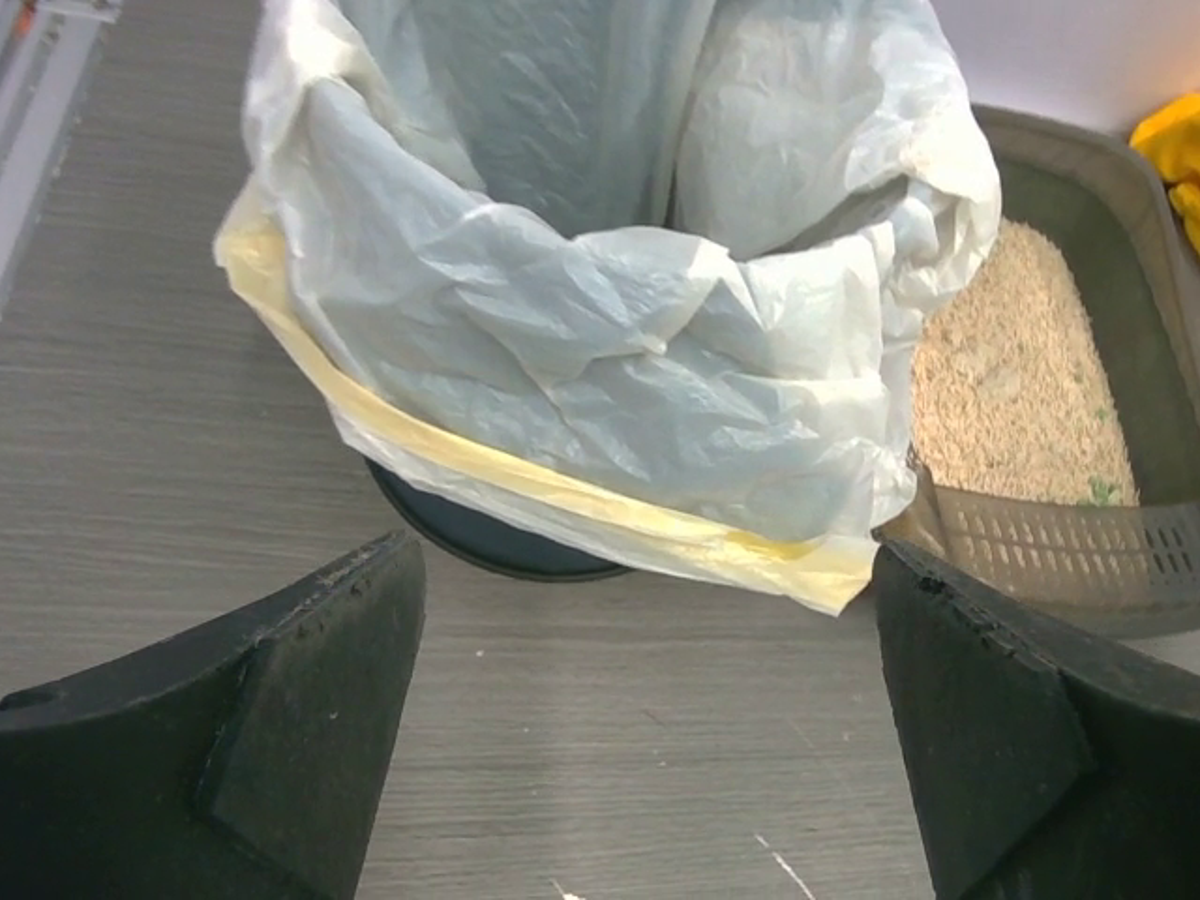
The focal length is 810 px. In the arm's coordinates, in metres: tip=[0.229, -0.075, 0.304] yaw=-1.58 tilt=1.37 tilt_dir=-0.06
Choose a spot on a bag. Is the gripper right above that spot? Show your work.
Bag: at (617, 375)
Spot straight below the gripper: (516, 763)
Gap right in the picture ~ 0.004 m
Gap up in the picture ~ 0.079 m
Picture right, in the arm's axes = (cos(yaw), sin(yaw)) = (cos(-1.58), sin(-1.58)) = (-0.009, -1.000)
Picture up, in the arm's axes = (-sin(yaw), cos(yaw)) = (1.000, -0.009)
Move = gap right * picture right + gap up * picture up = 0.004 * (-0.009, -1.000) + 0.079 * (1.000, -0.009) = (0.079, -0.005) m
Goal = tip + move = (0.229, -0.075) + (0.079, -0.005) = (0.308, -0.080) m
Distance to move = sqrt(0.079**2 + (-0.005)**2) = 0.079 m
Lined up (within 0.02 m)? 0.079 >= 0.02, so no
